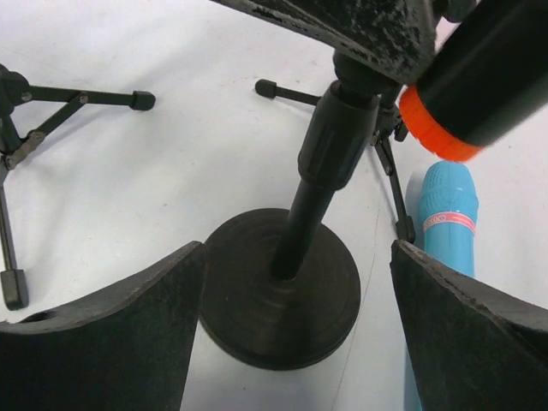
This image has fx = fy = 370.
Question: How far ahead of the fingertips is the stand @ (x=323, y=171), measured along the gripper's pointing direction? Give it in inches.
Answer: 1.0 inches

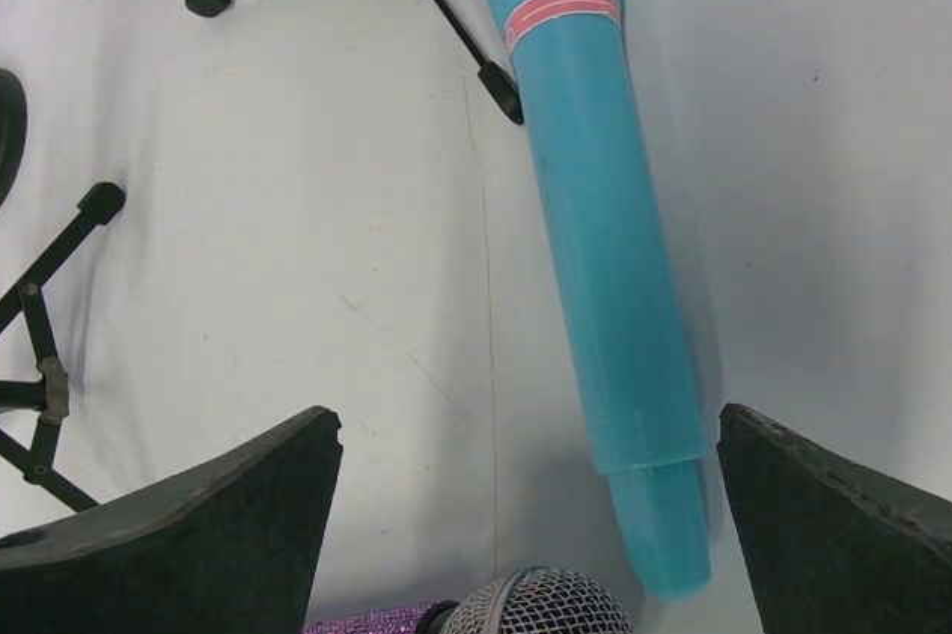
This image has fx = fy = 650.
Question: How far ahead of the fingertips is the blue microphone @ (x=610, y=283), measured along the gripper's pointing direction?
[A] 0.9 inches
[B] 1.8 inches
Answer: B

